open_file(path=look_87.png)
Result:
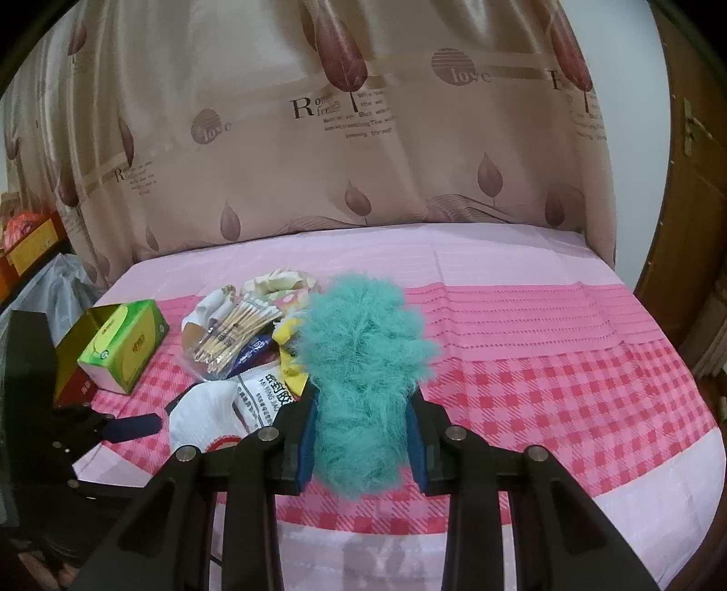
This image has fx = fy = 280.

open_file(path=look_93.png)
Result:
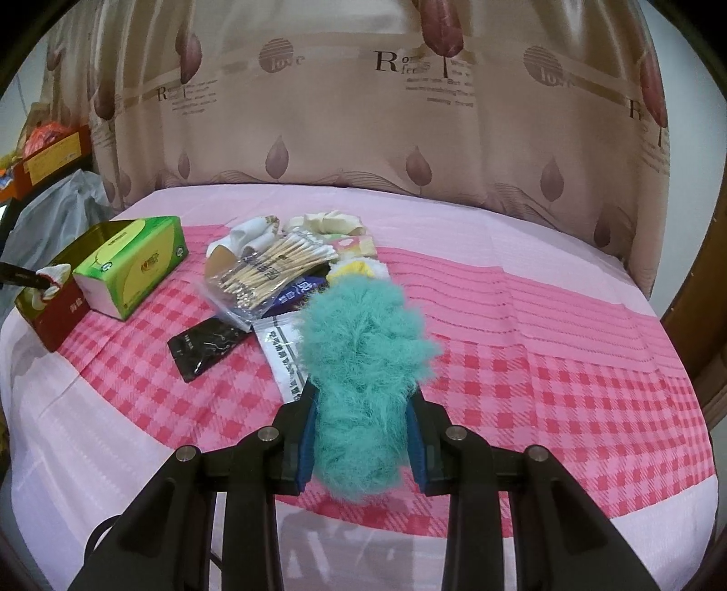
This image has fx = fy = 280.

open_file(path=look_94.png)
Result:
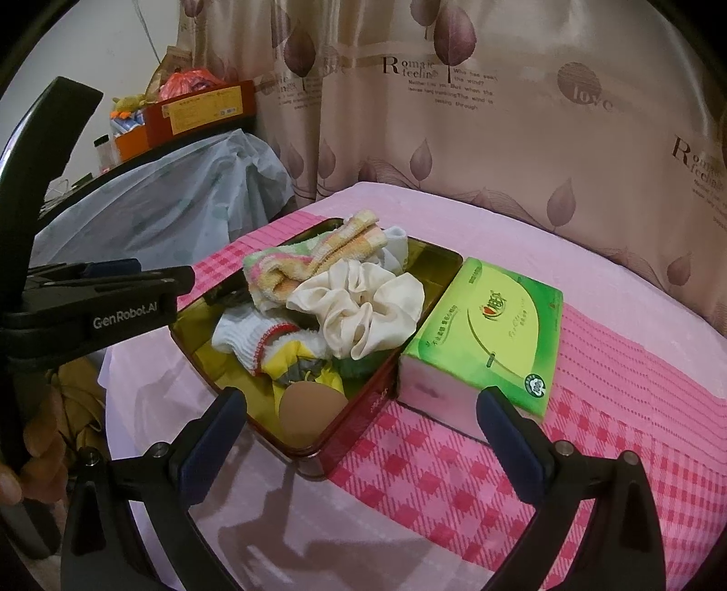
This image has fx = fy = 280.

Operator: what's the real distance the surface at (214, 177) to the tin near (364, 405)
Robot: 0.79 m or so.
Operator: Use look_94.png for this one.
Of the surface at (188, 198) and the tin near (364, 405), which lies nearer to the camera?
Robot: That would be the tin near (364, 405).
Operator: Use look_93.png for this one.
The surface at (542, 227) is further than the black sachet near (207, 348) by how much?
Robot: Estimated 0.25 m.
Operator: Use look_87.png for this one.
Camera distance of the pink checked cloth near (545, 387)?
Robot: Roughly 0.22 m from the viewpoint.
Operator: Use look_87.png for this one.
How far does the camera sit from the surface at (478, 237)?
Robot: Somewhere near 0.47 m.
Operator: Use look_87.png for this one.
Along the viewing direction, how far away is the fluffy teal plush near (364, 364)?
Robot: The fluffy teal plush near (364, 364) sits about 0.12 m away.
